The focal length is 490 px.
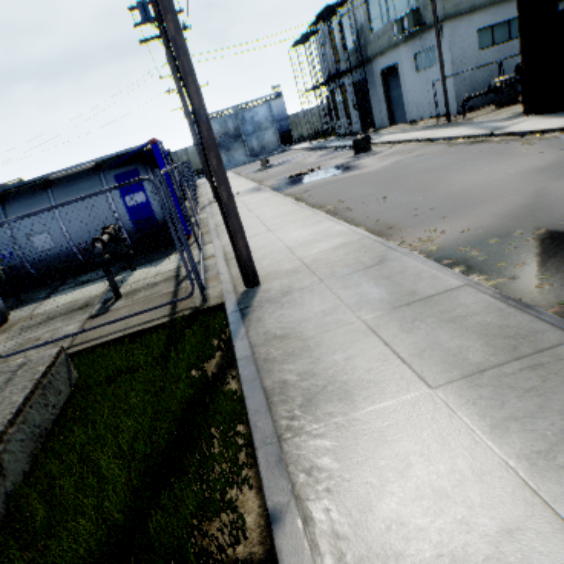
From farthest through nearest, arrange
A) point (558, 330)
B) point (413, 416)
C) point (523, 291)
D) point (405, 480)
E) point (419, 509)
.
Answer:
point (523, 291) > point (558, 330) > point (413, 416) > point (405, 480) > point (419, 509)

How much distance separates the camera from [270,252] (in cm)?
1056

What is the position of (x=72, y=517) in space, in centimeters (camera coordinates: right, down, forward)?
(-170, 191, 372)

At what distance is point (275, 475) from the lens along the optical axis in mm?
3445

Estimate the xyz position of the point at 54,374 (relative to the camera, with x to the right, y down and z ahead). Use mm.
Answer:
(-2819, 1167, 5908)

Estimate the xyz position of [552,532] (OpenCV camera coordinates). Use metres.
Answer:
(1.40, 1.30, 2.42)

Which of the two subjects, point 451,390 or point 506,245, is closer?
point 451,390

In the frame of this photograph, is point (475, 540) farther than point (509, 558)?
Yes

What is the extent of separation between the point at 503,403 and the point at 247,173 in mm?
38532

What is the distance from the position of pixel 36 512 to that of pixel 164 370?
92.7 inches

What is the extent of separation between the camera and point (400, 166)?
18.8 meters

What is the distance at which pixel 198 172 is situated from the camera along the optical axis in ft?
203

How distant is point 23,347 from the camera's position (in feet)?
29.3

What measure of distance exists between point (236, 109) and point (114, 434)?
6001cm

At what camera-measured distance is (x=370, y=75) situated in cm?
4123

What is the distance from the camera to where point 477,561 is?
2361 millimetres

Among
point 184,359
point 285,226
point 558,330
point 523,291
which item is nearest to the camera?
point 558,330

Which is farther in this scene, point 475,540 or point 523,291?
point 523,291

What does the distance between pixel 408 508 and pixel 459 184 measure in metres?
11.0

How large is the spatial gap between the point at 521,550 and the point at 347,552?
907 mm

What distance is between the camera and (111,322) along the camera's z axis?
821cm

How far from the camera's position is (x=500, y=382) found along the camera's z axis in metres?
3.81

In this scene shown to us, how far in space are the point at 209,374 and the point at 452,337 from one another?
2.87m
